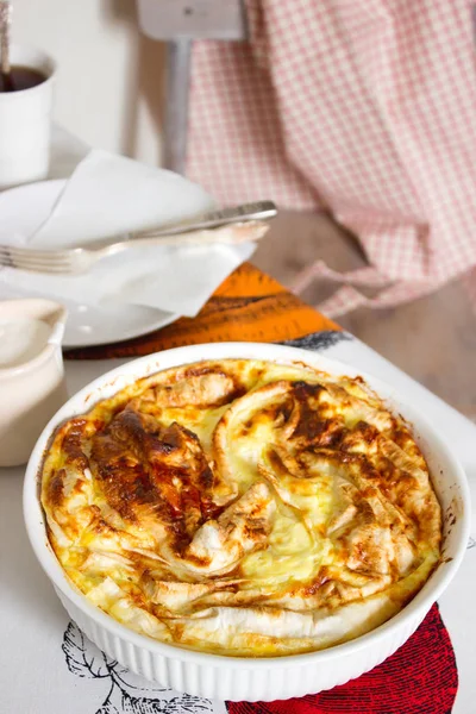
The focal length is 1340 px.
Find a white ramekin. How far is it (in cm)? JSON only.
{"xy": [235, 668], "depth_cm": 63.0}
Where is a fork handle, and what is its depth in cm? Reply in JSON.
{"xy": [194, 237], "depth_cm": 96.9}
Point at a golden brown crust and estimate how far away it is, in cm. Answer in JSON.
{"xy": [242, 506], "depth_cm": 71.6}
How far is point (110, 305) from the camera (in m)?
0.95
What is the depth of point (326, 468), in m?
0.76
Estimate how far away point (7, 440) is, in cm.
78.2
